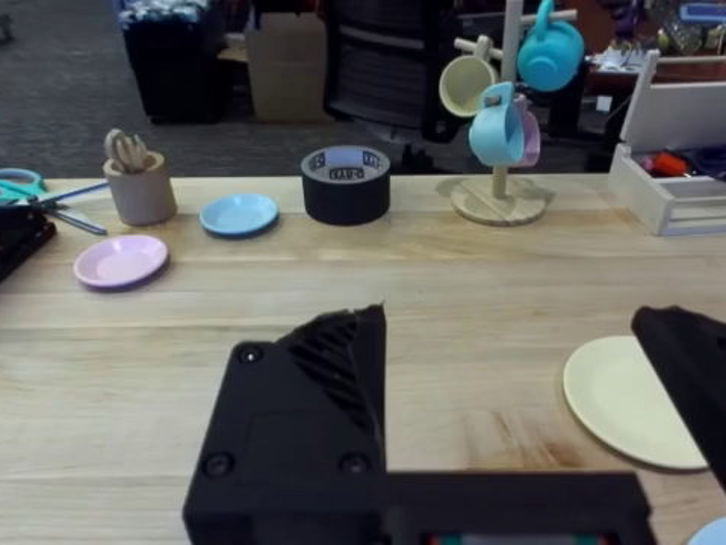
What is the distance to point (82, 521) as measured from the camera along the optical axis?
0.317 m

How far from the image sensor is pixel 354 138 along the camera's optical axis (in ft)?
8.637

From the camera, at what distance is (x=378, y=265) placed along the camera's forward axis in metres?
0.513

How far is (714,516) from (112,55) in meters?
4.278

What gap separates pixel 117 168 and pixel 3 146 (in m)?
2.484

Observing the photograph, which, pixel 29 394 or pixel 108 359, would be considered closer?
pixel 29 394

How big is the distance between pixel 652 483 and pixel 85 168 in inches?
98.84

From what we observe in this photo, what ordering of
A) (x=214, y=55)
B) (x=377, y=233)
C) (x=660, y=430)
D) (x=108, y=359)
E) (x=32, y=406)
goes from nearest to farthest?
(x=660, y=430), (x=32, y=406), (x=108, y=359), (x=377, y=233), (x=214, y=55)

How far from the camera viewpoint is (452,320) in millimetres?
446

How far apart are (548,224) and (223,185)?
1.213 ft

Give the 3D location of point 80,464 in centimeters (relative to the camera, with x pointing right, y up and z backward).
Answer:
(-17.4, -11.9, -34.8)

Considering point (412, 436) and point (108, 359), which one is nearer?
point (412, 436)

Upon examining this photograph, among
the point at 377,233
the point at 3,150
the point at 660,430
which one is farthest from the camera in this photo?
the point at 3,150

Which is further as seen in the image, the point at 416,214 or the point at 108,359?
the point at 416,214

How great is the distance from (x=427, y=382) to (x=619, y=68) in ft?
4.054

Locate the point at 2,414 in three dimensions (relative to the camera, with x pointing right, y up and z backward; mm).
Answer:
(-244, -96, -383)

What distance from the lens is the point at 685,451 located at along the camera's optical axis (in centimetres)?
33.6

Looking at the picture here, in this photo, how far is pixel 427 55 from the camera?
1376 millimetres

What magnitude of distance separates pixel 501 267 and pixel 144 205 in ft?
1.185

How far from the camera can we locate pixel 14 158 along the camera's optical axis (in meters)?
2.463

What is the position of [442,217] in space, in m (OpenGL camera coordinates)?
(0.085, 0.058, -0.581)

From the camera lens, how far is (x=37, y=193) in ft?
2.050

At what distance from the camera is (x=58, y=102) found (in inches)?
119.80
